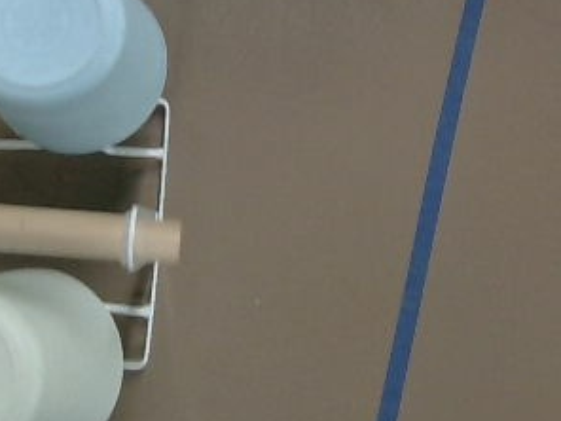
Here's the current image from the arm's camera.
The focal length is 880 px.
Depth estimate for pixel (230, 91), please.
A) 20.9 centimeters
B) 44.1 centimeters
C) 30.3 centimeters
B) 44.1 centimeters

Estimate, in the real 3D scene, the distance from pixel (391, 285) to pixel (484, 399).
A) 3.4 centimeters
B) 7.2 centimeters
B) 7.2 centimeters

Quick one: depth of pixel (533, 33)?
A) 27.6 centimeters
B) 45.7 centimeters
B) 45.7 centimeters

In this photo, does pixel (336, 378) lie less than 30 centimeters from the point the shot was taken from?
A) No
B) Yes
A) No

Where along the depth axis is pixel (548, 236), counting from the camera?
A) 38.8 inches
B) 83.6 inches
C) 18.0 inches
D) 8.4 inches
C) 18.0 inches

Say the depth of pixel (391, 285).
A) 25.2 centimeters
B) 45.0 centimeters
B) 45.0 centimeters

